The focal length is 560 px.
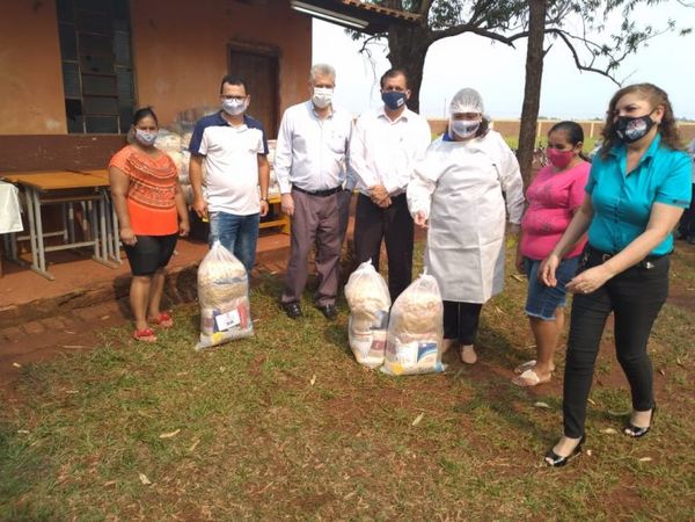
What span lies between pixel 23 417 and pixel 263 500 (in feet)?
4.70

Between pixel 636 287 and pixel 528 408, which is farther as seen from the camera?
pixel 528 408

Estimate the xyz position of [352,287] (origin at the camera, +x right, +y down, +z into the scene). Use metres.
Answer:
(0.03, 0.16, 3.51)

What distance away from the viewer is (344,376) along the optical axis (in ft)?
11.4

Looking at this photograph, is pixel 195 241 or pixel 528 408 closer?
pixel 528 408

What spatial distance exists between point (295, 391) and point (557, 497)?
58.9 inches

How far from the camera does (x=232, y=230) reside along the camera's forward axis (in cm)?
401

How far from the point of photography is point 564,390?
260 cm

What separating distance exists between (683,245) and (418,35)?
17.9ft

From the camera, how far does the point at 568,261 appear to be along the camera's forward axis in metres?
3.15

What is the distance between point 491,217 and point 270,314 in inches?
75.6

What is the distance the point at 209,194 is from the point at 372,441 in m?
2.06

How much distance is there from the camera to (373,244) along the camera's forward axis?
160 inches

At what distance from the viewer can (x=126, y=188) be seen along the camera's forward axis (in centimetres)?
353

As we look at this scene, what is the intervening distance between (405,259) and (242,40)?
14.6 ft

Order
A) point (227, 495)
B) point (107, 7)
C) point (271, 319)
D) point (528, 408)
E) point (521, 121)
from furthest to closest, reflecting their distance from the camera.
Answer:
point (521, 121) → point (107, 7) → point (271, 319) → point (528, 408) → point (227, 495)

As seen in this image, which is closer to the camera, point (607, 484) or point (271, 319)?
point (607, 484)

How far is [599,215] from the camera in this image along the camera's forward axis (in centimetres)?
248

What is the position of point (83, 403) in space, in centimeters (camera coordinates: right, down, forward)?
(-143, 77, 306)

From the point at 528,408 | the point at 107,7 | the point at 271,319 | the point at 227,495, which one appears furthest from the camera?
the point at 107,7

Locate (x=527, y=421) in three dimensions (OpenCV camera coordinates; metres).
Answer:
(0.97, 0.86, 3.04)

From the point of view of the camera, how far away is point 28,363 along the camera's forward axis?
350 centimetres

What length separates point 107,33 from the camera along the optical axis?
19.3ft
